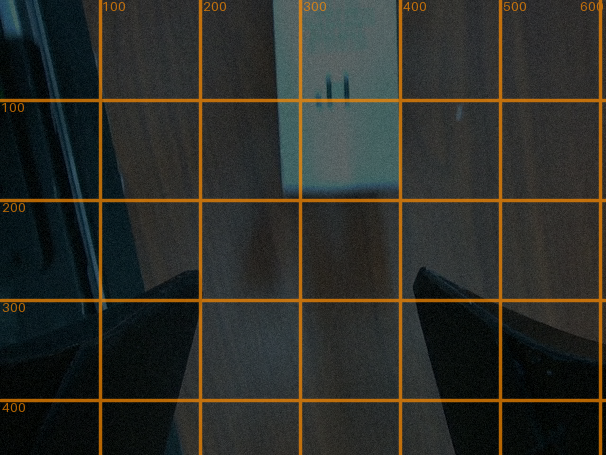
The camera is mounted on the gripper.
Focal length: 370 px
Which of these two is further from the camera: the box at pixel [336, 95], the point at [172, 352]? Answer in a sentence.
My answer is the box at pixel [336, 95].
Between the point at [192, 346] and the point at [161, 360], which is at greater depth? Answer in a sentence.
The point at [192, 346] is deeper.
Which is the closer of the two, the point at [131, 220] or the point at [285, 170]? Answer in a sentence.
That would be the point at [285, 170].
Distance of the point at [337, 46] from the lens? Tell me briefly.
Approximately 6.7 in.
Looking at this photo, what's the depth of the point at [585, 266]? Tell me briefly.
Maybe 8.1 in.
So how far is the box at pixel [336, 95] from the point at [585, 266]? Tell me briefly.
Approximately 6.6 in.
